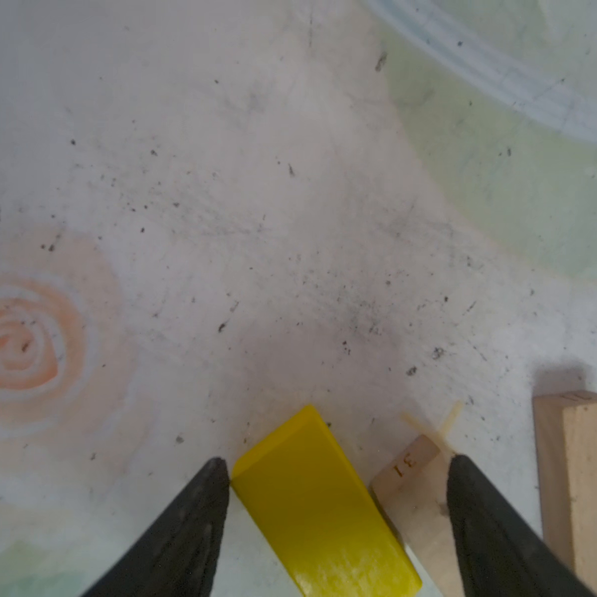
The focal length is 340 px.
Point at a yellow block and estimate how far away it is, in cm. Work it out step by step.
Pixel: (300, 490)
Edges: (276, 553), (369, 495)
Apparent size = √((369 - 276)² + (553 - 495)²) = 110 px
Real size ≈ 3.0 cm
Distance = focal length · real size / apparent size = 340 · 3.0 / 110 = 9.3 cm
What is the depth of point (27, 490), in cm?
10.0
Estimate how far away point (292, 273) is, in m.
0.116
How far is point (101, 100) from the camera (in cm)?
10.9
